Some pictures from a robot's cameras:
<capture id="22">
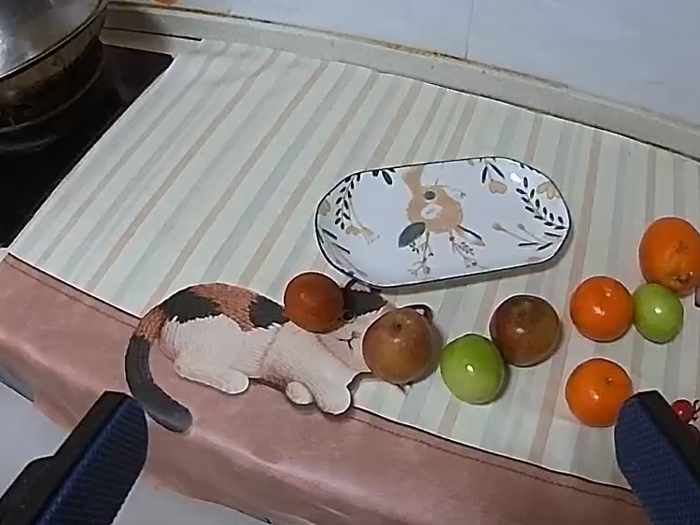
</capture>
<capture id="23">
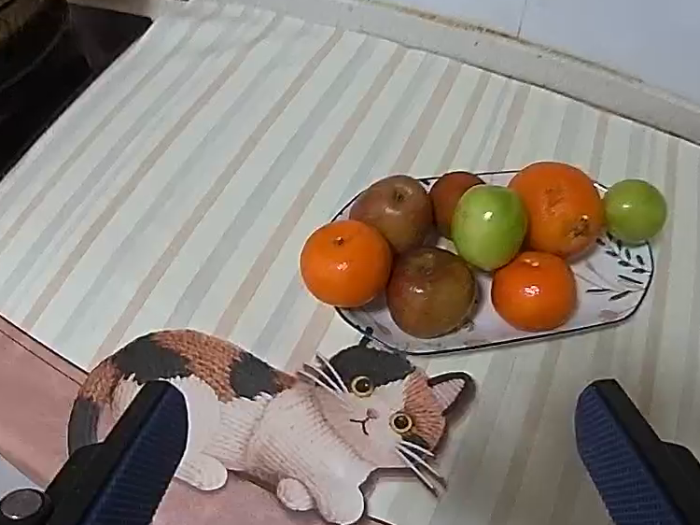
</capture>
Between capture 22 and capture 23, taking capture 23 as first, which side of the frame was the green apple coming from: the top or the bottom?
the top
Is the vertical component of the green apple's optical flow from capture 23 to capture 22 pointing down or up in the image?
down
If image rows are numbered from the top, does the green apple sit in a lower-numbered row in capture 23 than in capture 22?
yes
